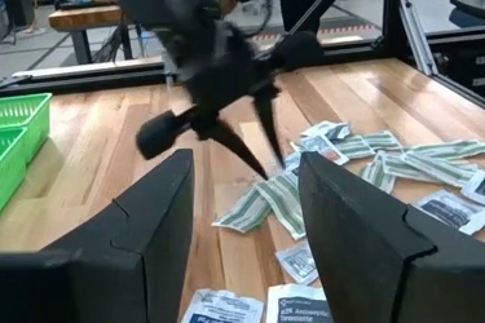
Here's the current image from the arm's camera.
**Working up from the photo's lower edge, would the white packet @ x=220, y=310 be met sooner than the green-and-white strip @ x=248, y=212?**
yes

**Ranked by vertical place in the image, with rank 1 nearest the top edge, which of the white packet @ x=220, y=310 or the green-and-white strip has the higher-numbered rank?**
the white packet

